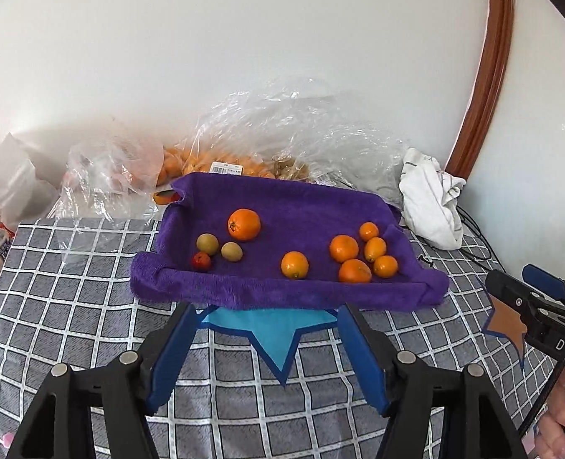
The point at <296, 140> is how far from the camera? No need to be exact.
0.48 meters
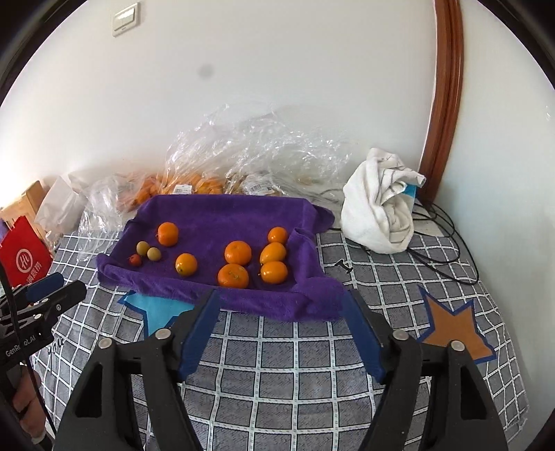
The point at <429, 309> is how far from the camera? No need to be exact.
0.24 meters
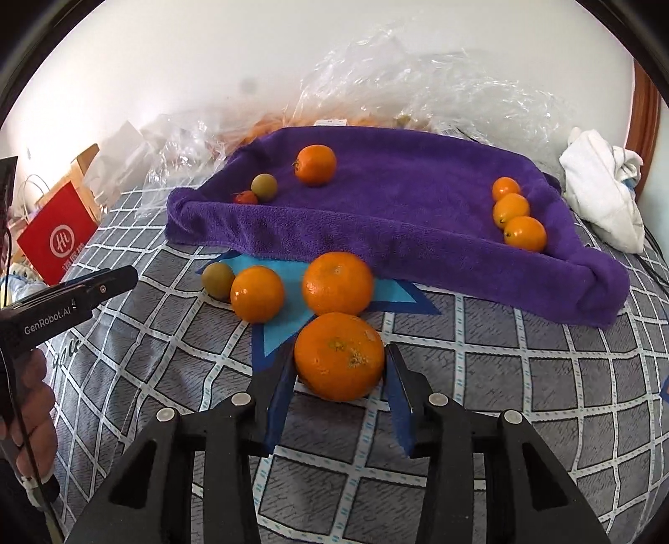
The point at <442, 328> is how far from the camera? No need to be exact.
0.14 meters
